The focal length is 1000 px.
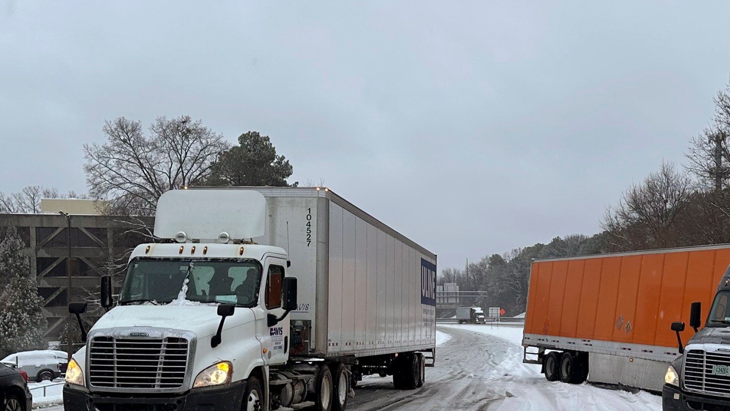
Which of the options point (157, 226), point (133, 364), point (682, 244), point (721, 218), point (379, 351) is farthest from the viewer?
point (682, 244)

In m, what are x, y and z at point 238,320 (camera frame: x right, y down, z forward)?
(-1.75, 1.60, 13.93)

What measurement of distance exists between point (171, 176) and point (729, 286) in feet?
156

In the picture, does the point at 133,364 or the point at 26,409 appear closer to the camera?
the point at 133,364

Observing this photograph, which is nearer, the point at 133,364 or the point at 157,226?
the point at 133,364

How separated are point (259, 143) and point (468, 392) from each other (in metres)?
42.8

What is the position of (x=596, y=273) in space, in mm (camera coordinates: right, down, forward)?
(6751, 1984, 28831)

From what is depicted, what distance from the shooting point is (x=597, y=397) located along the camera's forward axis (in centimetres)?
2325

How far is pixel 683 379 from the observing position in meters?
14.8

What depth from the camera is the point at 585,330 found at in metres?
29.1

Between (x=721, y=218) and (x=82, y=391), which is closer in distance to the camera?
(x=82, y=391)

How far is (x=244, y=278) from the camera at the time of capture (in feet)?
48.4

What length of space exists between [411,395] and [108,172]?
40.3m

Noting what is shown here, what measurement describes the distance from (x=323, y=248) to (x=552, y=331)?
16613 mm

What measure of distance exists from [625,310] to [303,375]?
13089 mm

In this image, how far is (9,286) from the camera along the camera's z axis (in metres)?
56.6

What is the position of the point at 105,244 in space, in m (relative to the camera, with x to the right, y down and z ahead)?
(-19.34, 2.90, 75.02)

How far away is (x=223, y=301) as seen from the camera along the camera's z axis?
1438 centimetres

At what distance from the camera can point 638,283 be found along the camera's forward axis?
2608 cm

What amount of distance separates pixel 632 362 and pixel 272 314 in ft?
48.6

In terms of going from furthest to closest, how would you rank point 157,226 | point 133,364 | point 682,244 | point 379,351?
point 682,244 → point 379,351 → point 157,226 → point 133,364

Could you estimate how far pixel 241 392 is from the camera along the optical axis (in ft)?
44.1

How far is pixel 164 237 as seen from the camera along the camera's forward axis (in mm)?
15684
